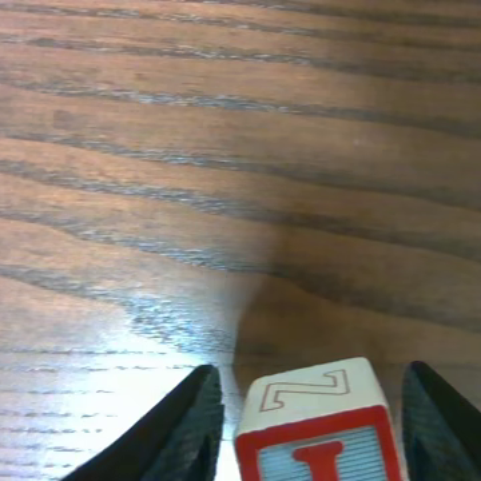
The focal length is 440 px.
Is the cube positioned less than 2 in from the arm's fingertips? Yes
